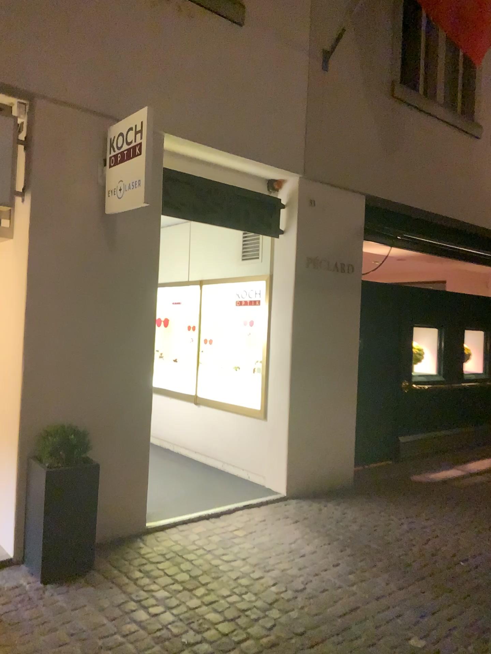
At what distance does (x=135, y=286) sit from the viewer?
4137 millimetres

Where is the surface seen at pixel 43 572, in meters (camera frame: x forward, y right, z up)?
(3.36, -1.23, -1.55)

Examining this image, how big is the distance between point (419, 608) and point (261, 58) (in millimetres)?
4512

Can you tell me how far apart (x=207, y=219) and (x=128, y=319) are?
1.24m

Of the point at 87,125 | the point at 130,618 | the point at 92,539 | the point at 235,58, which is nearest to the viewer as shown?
the point at 130,618

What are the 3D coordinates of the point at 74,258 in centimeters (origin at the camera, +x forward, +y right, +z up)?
(384, -120, 43)

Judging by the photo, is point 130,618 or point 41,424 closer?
point 130,618

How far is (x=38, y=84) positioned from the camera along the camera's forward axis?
11.8 ft

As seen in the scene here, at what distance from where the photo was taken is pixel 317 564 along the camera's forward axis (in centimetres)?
380

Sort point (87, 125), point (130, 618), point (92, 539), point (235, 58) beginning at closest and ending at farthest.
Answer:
1. point (130, 618)
2. point (92, 539)
3. point (87, 125)
4. point (235, 58)

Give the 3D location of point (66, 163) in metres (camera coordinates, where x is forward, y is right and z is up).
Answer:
(3.76, -1.23, 1.08)

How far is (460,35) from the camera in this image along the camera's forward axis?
14.1 feet

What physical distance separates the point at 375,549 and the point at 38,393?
2702mm

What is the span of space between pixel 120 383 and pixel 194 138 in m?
2.03

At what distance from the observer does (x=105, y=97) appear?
389 cm

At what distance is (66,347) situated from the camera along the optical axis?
380 cm

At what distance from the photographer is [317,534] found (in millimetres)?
4309

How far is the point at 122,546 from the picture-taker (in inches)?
155

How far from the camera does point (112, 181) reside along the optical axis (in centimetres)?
360

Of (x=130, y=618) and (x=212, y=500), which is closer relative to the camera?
(x=130, y=618)

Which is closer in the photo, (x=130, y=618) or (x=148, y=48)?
(x=130, y=618)

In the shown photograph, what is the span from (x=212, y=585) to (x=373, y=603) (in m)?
1.00

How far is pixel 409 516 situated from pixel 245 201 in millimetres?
3137
